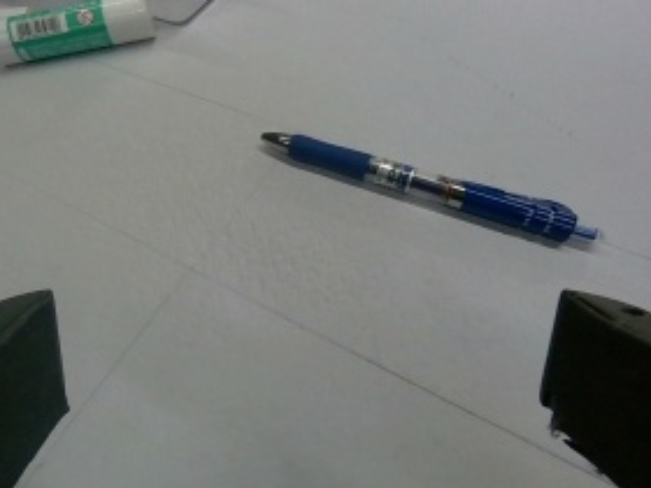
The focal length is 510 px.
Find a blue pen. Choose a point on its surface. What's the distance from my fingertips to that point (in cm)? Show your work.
Where the fingertips would meet: at (294, 307), depth ≈ 11.2 cm
Blue pen: at (533, 214), depth ≈ 20.6 cm
Ahead = object depth − fingertip depth = 20.6 − 11.2 = 9.4 cm
Right of the fingertips ≈ 10.5 cm
Down from the fingertips ≈ -3.2 cm
Straight-line distance = √(ahead² + right² + down²) = √(9.4² + 10.5² + (-3.2)²) = 14.5 cm
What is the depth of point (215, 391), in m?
0.190
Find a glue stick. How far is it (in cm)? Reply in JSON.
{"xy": [45, 33], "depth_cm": 29.1}
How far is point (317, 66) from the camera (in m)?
0.281
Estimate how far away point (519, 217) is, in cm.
20.8
